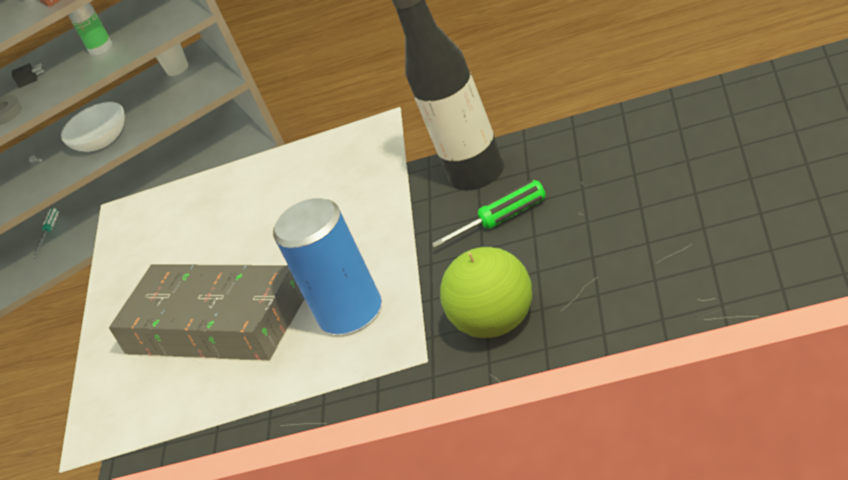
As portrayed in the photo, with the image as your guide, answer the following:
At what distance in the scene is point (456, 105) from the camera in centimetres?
149.9

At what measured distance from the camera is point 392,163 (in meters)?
1.645

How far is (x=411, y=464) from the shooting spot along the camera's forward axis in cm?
86.8

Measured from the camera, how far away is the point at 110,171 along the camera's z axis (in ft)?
10.865

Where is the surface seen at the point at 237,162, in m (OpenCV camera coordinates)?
(-0.211, -0.088, 1.748)

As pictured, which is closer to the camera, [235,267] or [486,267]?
[486,267]

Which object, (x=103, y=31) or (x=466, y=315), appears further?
(x=103, y=31)

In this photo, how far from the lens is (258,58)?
350.2cm

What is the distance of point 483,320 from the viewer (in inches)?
52.91

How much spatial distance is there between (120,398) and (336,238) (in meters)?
0.285

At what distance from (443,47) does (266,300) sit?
0.295 metres

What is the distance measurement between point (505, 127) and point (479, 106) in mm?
1459

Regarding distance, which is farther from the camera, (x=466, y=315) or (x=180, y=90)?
(x=180, y=90)

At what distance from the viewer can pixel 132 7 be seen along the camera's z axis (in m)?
3.119

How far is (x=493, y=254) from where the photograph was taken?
1359mm

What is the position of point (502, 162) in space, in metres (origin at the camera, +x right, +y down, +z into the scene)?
(0.080, -0.079, 1.571)

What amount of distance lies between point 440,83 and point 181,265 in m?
0.325
